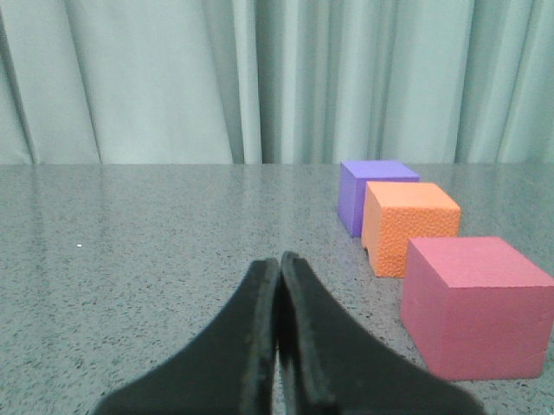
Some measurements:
1. Point (127, 24) — depth, in cm? Roughly is fine.
59 cm
2. Is point (226, 296) more in the foreground than point (248, 19)? Return a boolean.
true
3. Check whether the distance from the camera to point (526, 389) is below 37 cm. Return a boolean.
true
4. In terms of distance to the camera, which is greater: point (170, 316) or point (309, 271)?
point (170, 316)
5. How far is point (142, 341) from me, looking through this camera, in cm? Roughly is fine.
26 cm
